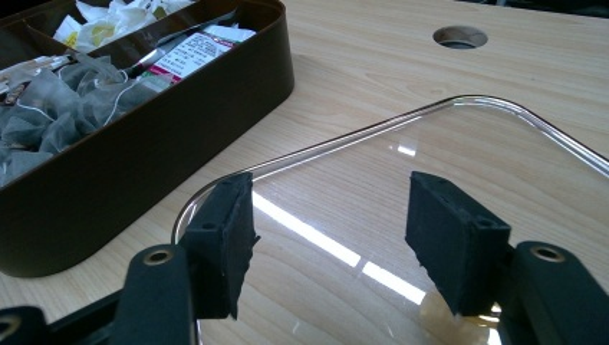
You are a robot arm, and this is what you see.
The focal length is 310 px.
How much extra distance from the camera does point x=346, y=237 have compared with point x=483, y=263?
Approximately 0.10 m.
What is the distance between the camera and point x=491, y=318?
Point x=491, y=318 sits about 0.13 m away.
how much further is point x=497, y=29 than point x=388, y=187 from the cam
About 0.12 m.
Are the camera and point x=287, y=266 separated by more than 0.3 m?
no
